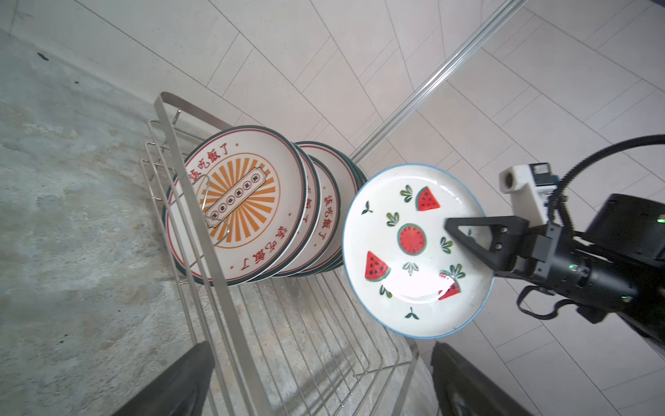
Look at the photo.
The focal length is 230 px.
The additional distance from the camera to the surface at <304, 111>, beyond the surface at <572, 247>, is 37.7 cm.
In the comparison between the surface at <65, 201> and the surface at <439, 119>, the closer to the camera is the surface at <65, 201>.
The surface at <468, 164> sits 72.9 cm from the camera.
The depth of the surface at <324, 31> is 51.6 cm.
